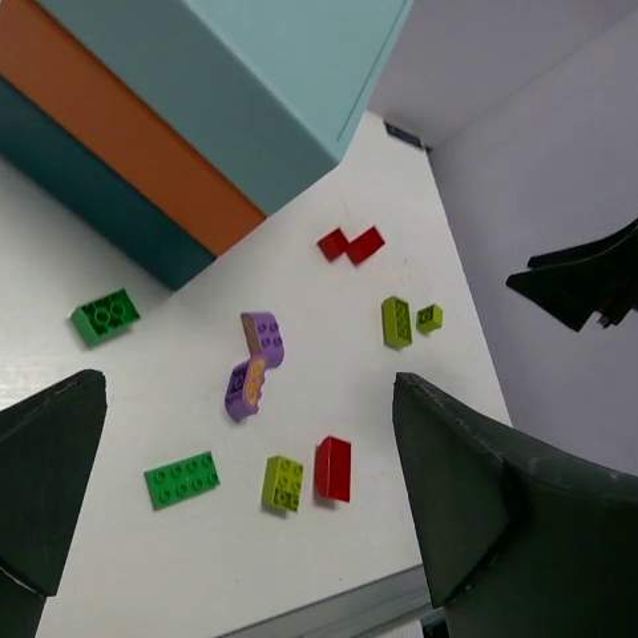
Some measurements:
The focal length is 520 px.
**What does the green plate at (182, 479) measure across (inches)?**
1.3 inches

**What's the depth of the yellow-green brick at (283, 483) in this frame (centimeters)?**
49.2 centimeters

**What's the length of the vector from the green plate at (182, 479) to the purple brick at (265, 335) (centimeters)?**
17.1 centimeters

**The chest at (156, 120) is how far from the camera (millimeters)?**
366 millimeters

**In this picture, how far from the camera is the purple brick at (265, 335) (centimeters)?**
54.4 centimeters

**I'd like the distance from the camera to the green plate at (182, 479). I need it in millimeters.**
446 millimeters

